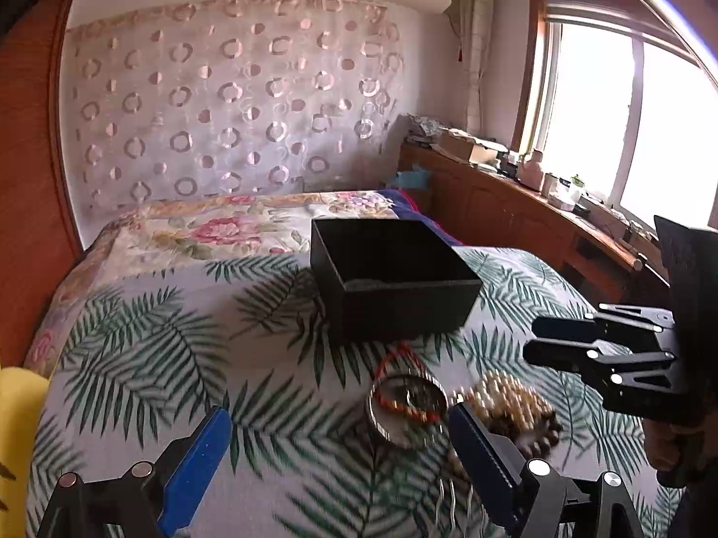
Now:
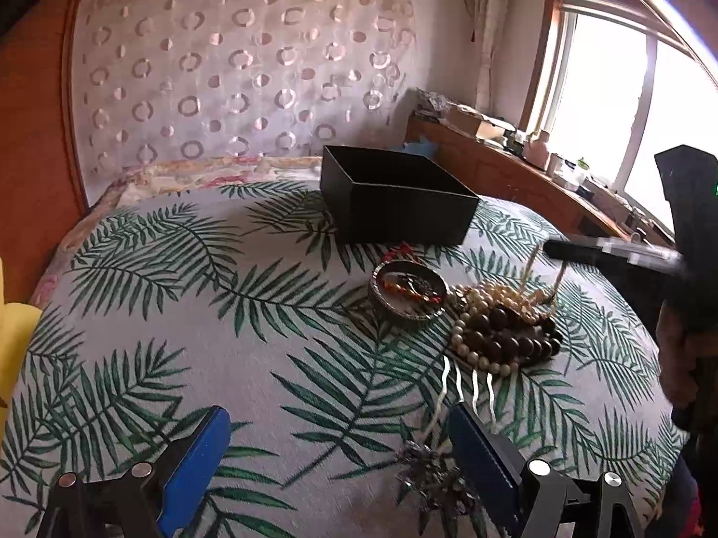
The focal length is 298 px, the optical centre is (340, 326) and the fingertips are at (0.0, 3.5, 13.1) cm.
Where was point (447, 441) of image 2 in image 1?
out of view
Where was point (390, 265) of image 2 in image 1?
[386, 379]
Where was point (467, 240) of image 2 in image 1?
[468, 321]
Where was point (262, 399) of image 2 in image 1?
out of view
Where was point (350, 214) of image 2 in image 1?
[343, 319]
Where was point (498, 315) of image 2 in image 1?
[498, 427]
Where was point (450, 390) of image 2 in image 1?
[444, 515]
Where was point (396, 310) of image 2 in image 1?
[392, 439]
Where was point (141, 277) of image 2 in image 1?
[131, 392]
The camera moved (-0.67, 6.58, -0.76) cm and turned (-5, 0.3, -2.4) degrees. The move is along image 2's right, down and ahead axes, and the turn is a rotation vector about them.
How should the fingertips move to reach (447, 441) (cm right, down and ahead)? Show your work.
Match in image 1: out of view, so can't triangulate
Estimated depth ≈ 14.0 cm
Right of the camera ≈ 5.6 cm
Down from the camera ≈ 6.0 cm
Offset = (right, down, depth) − fingertips = (5.6, 6.0, 14.0) − (0.0, 3.5, 13.1) = (5.6, 2.5, 0.9) cm
Between the fingers? no
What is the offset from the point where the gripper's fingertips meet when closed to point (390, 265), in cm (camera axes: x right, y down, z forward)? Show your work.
Match in image 1: (386, 379)
Lens distortion: small
Without the rotation = (386, 379) rotated by (5, -0.3, 2.4) degrees = (382, 354)
Disparity in y = 354 − 265 = 89 px
Pixels from centre = 354 − 326 = 28 px
Depth = (focal length × move down − pixels from centre × move ahead) / disparity = (298 × 6.58 − 28 × (-0.76)) / 89 = (1960.84 − (-21.28)) / 89 = 1982.12 / 89 = 22.3 cm
Right of the camera = (x − centre x) × depth / focal length = (390 − 340) × 22.3 / 298 = 3.7 cm
Down from the camera = (y − centre y) × depth / focal length = (265 − 326) × 22.3 / 298 = -4.6 cm
Offset = (right, down, depth) − fingertips = (3.7, -4.6, 22.3) − (0.0, 3.5, 13.1) = (3.7, -8.1, 9.2) cm
Between the fingers? no
